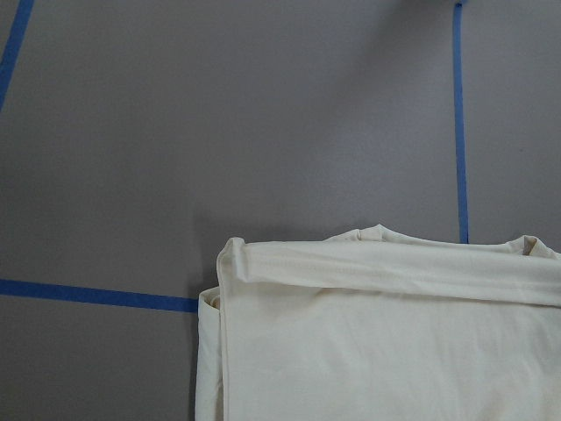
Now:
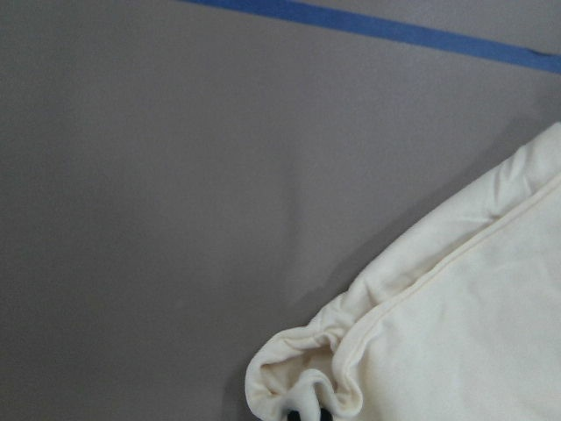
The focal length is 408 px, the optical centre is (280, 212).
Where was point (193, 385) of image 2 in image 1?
out of view
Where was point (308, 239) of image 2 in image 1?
out of view
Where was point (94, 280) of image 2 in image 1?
out of view
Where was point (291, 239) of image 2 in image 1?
out of view
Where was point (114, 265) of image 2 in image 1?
out of view
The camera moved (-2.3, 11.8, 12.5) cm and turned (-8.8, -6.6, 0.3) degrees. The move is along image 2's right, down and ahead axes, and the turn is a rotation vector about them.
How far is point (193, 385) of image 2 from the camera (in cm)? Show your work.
Match in image 1: out of view, so can't triangulate
Depth ~ 16.8 cm
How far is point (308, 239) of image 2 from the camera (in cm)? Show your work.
Match in image 1: out of view, so can't triangulate
Depth ~ 18.0 cm
